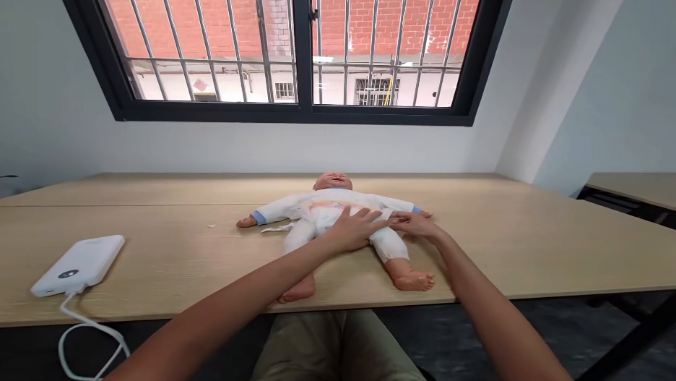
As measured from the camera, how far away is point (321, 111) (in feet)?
3.061

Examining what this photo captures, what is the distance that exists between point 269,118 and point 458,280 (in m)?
0.912

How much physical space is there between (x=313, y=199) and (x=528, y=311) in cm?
126.7

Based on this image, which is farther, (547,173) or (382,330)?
(547,173)

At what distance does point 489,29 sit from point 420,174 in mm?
781

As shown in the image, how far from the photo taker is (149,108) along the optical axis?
2.840 feet

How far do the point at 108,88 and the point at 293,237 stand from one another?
1016 millimetres

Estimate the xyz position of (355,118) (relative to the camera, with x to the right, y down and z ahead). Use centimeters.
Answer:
(7.4, -40.8, 96.0)

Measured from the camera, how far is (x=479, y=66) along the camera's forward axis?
34.33 inches

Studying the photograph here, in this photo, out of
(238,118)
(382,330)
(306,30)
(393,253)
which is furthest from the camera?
(238,118)

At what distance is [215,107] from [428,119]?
0.860 m

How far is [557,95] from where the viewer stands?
0.799 metres

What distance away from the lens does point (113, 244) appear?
17.74 inches

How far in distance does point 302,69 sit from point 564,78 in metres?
0.919

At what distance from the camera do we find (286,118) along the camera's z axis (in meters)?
0.919

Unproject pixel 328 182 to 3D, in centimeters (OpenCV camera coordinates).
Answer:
(-2.7, -2.8, 63.1)

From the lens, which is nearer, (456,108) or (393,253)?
(393,253)

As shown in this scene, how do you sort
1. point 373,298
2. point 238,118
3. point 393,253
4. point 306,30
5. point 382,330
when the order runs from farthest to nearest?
point 238,118, point 306,30, point 382,330, point 393,253, point 373,298

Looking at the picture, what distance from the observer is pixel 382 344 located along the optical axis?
1.401ft

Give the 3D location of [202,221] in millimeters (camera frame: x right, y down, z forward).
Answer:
(-339, 102, 576)

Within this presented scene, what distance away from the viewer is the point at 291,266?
1.041 feet

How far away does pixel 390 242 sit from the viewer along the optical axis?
1.362 feet
